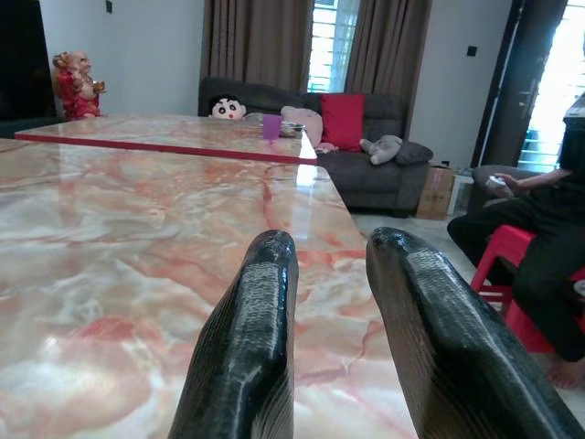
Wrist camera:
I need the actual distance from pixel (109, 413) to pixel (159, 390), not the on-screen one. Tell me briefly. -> The distance from pixel (109, 413) to pixel (159, 390) is 30 millimetres.
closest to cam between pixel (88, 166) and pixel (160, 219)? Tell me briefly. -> Between pixel (88, 166) and pixel (160, 219), the one that comes first in depth is pixel (160, 219).
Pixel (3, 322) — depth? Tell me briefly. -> Seen from the camera, pixel (3, 322) lies at a depth of 283 millimetres.
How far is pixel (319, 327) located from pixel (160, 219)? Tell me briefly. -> Taking depth into account, pixel (319, 327) and pixel (160, 219) are 301 millimetres apart.
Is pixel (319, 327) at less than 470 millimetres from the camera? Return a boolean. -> true
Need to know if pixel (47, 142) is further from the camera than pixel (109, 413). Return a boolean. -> true
